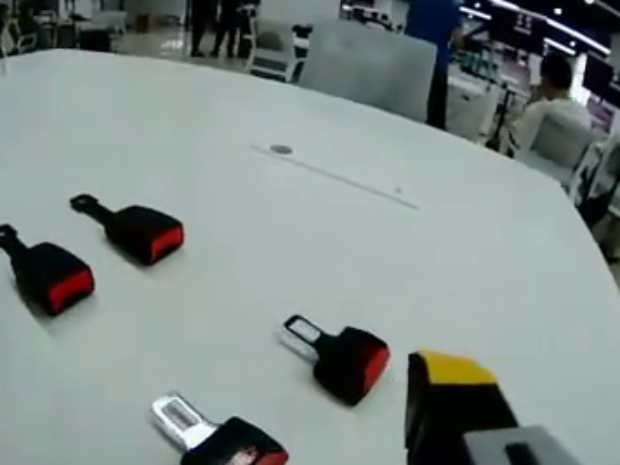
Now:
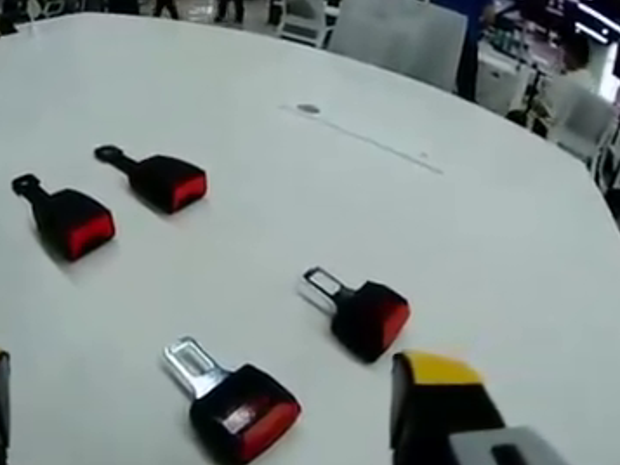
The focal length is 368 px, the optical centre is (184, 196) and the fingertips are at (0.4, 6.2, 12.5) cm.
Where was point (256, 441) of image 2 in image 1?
out of view
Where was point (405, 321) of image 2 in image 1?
[386, 363]
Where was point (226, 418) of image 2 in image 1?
out of view
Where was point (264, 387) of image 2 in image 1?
[252, 438]
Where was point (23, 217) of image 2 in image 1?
[2, 270]
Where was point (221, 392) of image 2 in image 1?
[211, 444]
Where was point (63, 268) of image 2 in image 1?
[44, 323]
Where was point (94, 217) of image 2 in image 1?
[73, 272]
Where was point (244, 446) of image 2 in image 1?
out of view
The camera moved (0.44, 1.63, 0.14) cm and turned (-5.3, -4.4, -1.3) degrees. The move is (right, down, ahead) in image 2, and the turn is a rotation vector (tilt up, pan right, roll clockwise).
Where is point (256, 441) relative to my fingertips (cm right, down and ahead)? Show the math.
In image 1: out of view, so can't triangulate
Depth ≈ 15.4 cm
Right of the camera ≈ 3.6 cm
Down from the camera ≈ 12.5 cm
Offset = (right, down, depth) − fingertips = (3.6, 12.5, 15.4) − (0.4, 6.2, 12.5) = (3.2, 6.3, 2.9) cm
Between the fingers? no
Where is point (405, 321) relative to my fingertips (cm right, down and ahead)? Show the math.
In image 1: (386, 363)
Lens distortion: too large to triangulate
Depth ≈ 21.9 cm
Right of the camera ≈ 15.9 cm
Down from the camera ≈ 9.0 cm
Offset = (right, down, depth) − fingertips = (15.9, 9.0, 21.9) − (0.4, 6.2, 12.5) = (15.5, 2.8, 9.4) cm
Between the fingers? no
